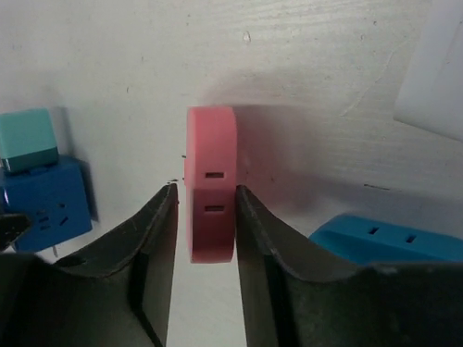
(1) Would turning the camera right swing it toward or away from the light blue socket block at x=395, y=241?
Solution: toward
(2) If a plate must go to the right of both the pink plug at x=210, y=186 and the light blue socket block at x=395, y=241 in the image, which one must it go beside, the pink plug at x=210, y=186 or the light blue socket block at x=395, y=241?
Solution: the light blue socket block
